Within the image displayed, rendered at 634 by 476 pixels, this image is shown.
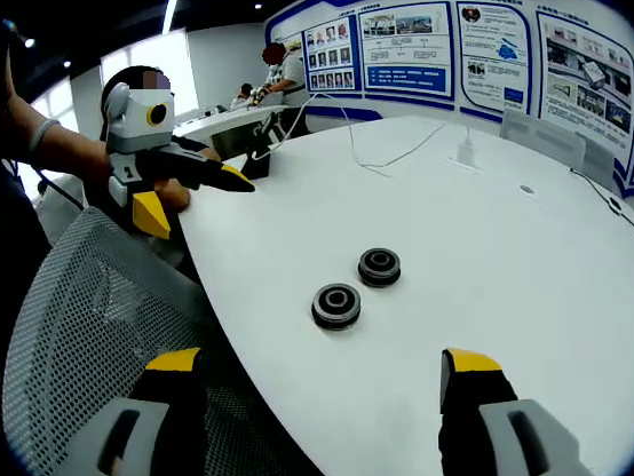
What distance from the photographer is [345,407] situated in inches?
5.59

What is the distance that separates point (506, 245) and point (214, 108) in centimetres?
389.8

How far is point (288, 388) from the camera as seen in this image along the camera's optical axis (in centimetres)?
15.8

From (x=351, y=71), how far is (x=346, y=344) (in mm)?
3131

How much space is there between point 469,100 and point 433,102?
40.4 centimetres

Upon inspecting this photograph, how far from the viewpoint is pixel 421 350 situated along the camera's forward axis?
0.558ft

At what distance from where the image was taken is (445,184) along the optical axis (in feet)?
1.328

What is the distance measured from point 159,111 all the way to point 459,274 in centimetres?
36.7

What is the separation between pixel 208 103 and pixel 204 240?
4353 millimetres

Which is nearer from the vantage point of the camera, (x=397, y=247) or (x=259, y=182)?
(x=397, y=247)

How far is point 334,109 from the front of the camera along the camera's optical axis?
3024mm

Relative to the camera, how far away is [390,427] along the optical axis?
124 mm

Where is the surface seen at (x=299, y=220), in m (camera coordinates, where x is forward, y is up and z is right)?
(0.345, 0.025, -0.025)

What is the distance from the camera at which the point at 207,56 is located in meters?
3.040

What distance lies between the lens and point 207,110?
2920mm

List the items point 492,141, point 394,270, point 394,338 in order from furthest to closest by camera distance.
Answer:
point 492,141 → point 394,270 → point 394,338

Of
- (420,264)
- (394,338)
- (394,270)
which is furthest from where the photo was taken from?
(420,264)

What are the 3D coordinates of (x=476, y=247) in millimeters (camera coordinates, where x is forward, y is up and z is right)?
(259, -12, 202)

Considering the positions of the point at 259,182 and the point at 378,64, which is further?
the point at 378,64

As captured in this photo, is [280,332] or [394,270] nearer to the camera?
[280,332]

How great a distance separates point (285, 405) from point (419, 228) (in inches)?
10.35

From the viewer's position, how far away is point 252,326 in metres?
0.208

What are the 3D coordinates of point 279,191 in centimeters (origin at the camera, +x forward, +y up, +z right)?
(43.1, 8.4, -6.8)
